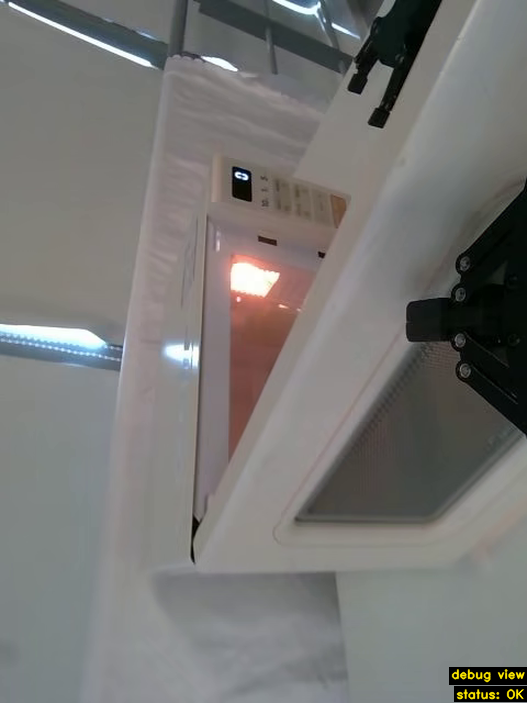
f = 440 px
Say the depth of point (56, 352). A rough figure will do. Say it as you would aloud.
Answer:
thirty-six inches
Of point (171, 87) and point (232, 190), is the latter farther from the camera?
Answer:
no
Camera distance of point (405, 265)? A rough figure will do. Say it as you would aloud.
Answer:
seven inches
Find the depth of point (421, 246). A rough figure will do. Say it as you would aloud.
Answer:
seven inches
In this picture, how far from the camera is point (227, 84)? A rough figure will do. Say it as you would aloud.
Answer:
fifty-one inches
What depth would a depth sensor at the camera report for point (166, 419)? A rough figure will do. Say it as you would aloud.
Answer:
twenty-one inches
